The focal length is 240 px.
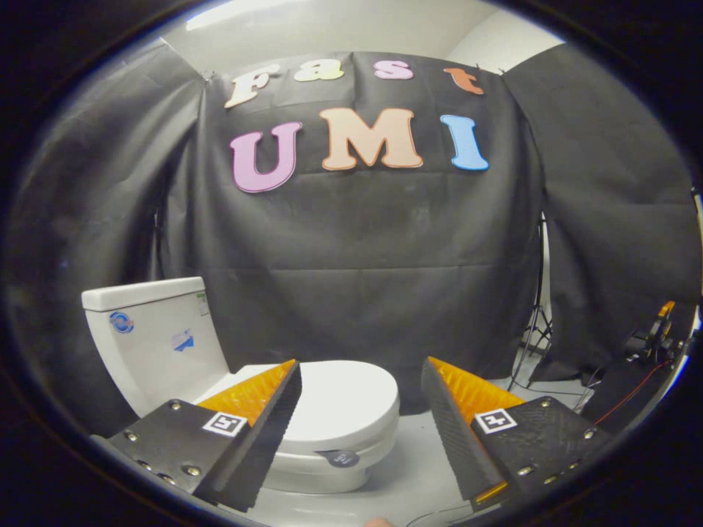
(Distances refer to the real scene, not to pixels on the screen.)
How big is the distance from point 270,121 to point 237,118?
0.619 feet

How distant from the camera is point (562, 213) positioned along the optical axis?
0.70 meters

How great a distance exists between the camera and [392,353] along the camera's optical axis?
791mm

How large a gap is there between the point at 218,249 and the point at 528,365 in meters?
1.51

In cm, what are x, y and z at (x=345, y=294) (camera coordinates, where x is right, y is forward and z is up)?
(-2.2, 80.8, -12.1)

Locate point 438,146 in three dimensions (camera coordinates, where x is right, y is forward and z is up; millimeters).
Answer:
(329, 792, 533)

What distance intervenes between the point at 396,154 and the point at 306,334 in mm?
821

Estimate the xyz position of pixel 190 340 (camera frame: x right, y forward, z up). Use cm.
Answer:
(-39.4, 46.0, -20.7)

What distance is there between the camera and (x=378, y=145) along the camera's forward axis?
792mm

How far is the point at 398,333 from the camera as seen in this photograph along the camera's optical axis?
0.79 m

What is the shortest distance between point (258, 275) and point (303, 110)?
794 mm

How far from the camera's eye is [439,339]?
78.2 centimetres

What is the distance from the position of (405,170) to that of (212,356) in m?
0.92

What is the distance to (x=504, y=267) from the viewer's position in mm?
778

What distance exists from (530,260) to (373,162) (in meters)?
0.77

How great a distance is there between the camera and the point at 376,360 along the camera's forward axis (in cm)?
79.6

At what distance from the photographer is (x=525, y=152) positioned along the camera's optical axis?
769 millimetres

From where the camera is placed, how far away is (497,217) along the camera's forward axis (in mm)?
759
